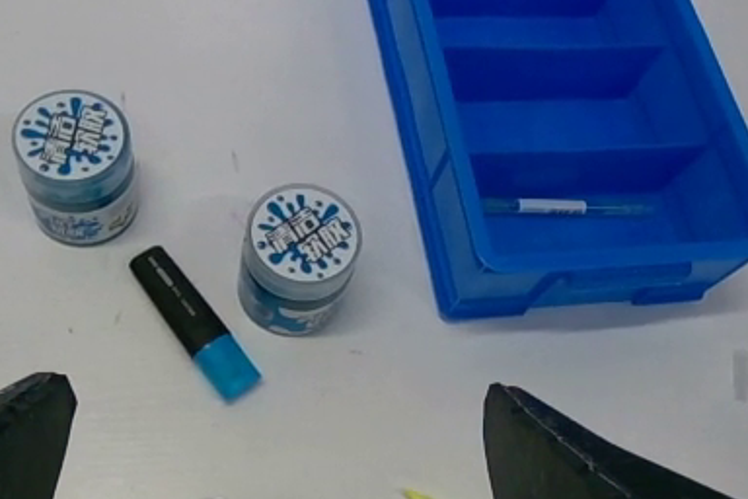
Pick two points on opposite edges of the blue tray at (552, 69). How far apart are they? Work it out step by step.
Actual size ≈ 20.7 cm
Edge pixels: (393, 102), (703, 31)
Size in the image = √((703 - 393)² + (102 - 31)²) = 318 px
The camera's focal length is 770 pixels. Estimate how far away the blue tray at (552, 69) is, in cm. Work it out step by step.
Distance from the camera = focal length × actual size / size in the image = 770 × 20.7 / 318 = 50.1 cm
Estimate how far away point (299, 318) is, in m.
0.44
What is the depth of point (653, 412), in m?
0.47
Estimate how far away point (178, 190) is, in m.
0.49
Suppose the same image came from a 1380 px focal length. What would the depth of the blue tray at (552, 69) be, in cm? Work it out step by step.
Distance from the camera = focal length × actual size / size in the image = 1380 × 20.7 / 318 = 89.8 cm
